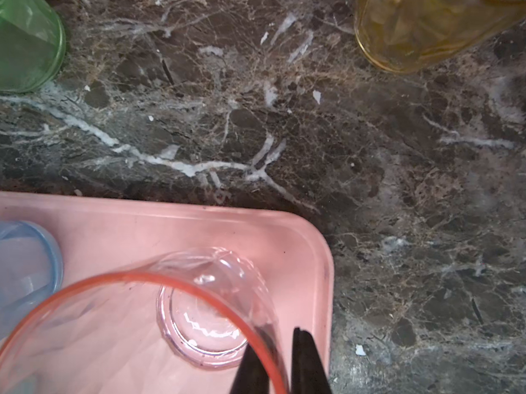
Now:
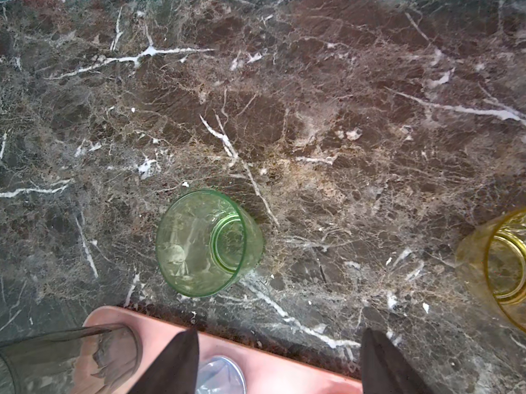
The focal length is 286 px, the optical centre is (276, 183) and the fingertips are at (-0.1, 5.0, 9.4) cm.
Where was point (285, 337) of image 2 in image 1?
[118, 176]
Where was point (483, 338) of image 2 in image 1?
[389, 124]
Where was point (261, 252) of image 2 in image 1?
[63, 52]
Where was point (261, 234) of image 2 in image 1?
[59, 22]
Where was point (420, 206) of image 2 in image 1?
out of view
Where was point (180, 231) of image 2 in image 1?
out of view
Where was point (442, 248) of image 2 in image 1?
[337, 9]
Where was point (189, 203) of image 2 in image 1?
out of view
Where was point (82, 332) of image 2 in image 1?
out of view
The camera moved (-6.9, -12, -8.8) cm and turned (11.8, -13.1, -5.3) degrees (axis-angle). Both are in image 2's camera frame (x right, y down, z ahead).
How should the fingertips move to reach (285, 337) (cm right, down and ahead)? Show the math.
Match in image 1: (118, 176)
Lens distortion: small, but non-square pixels can throw off triangulation
Estimated depth ~ 29.3 cm
Right of the camera ~ 0.9 cm
Down from the camera ~ 14.7 cm
Offset = (right, down, depth) - fingertips = (0.9, 14.7, 29.3) - (-0.1, 5.0, 9.4) = (1.0, 9.7, 19.9) cm
Is that point where the fingertips would close? no
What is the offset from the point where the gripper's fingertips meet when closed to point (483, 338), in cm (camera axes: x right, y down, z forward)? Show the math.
Match in image 1: (389, 124)
Lens distortion: small, but non-square pixels can throw off triangulation
Estimated depth ~ 25.4 cm
Right of the camera ~ 18.4 cm
Down from the camera ~ 12.8 cm
Offset = (right, down, depth) - fingertips = (18.4, 12.8, 25.4) - (-0.1, 5.0, 9.4) = (18.5, 7.8, 16.0) cm
Is that point where the fingertips would close? no
